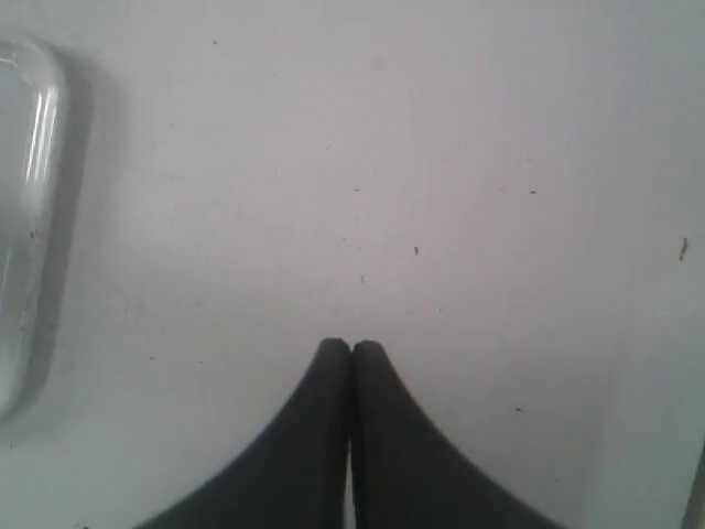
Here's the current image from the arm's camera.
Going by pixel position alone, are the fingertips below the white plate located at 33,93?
yes
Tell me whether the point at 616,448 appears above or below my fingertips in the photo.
below
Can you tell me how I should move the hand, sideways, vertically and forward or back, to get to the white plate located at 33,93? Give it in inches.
6 in to the left; 2 in up; 7 in forward
